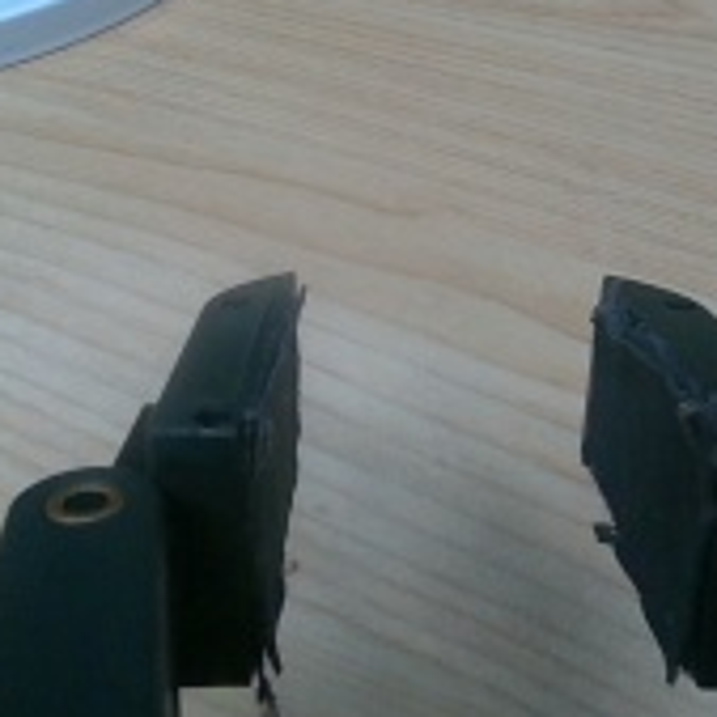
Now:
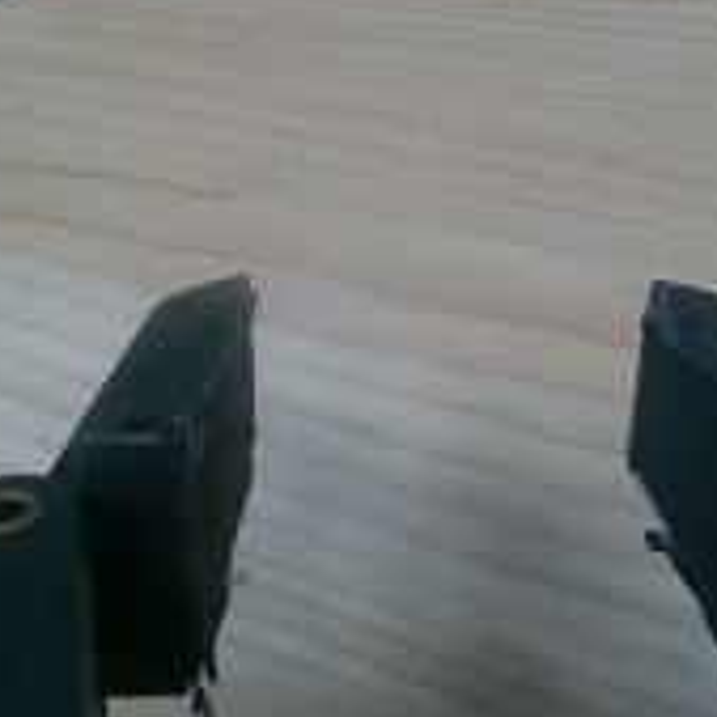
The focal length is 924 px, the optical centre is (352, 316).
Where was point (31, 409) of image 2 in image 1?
hidden
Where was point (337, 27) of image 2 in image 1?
[516, 54]
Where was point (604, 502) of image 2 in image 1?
out of view
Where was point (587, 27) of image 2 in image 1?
out of view
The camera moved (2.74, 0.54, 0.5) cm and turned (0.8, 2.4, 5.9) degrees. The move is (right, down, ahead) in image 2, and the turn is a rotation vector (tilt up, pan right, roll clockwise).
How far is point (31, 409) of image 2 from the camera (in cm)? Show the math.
Same point in image 1: hidden, so can't triangulate
Depth ≈ 15.5 cm
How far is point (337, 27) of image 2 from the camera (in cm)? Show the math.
Same point in image 1: (516, 54)
Lens distortion: small
With the camera's turn undone = (516, 54) rotated by (-0.8, -2.4, -5.9) degrees = (449, 56)
Parallax in x = 449 - 337 = 112 px
Pixels from centre = 449 - 352 = 97 px
Depth = (focal length · move right - pixels from centre · move ahead) / parallax = (924 · 2.74 - 97 · 0.5) / 112 = (2531.76 - 48.5) / 112 = 2483.26 / 112 = 22.2 cm
